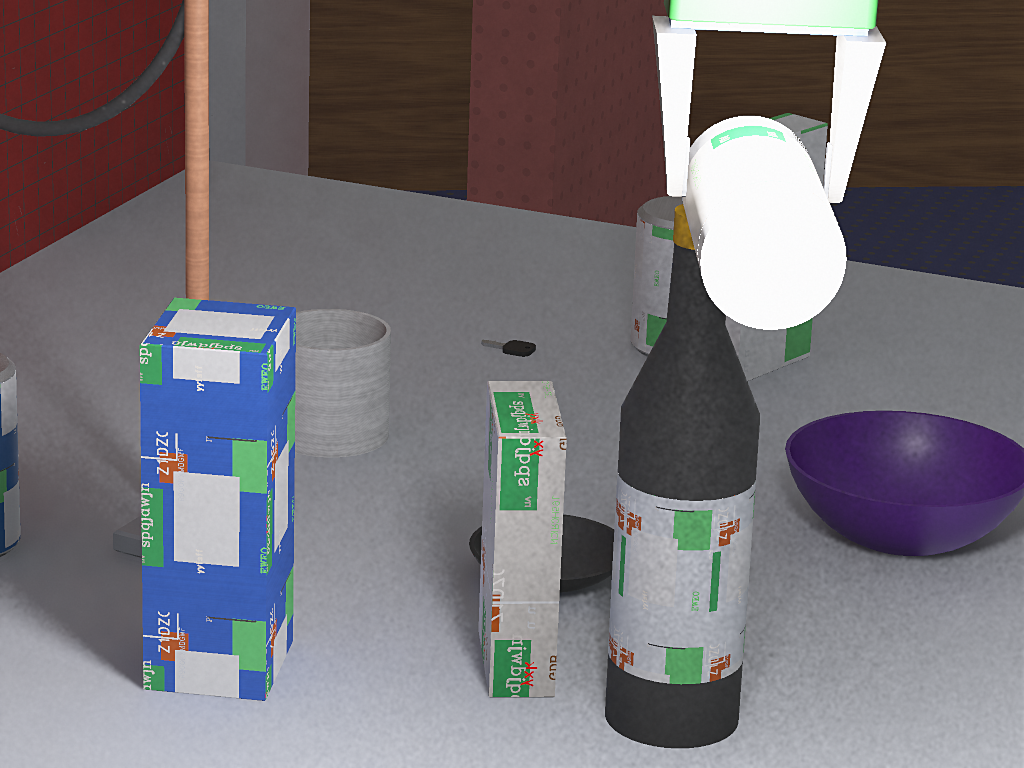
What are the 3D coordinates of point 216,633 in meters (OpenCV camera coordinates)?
(-0.166, 0.140, 1.661)

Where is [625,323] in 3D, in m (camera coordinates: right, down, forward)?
(0.088, -0.047, 2.277)

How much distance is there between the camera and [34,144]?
2351 millimetres

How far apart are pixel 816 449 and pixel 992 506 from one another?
0.488ft

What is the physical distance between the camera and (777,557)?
1881mm

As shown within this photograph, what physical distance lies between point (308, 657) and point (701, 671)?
0.246 meters

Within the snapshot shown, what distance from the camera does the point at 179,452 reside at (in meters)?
1.624

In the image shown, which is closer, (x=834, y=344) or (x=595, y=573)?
(x=595, y=573)

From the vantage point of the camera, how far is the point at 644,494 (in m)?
1.592

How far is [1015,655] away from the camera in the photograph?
1762mm

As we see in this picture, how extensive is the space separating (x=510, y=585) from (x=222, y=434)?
7.28 inches

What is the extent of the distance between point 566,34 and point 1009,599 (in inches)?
87.99

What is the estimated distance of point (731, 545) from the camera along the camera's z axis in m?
1.603

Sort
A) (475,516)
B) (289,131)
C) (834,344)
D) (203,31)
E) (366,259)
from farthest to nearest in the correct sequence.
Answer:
(289,131)
(366,259)
(834,344)
(475,516)
(203,31)

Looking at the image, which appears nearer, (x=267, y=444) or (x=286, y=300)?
(x=267, y=444)

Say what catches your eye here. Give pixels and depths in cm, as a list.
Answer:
- box [217, 497]: 163.1 cm

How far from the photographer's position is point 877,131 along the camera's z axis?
5629mm

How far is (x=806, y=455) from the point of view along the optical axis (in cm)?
194.1
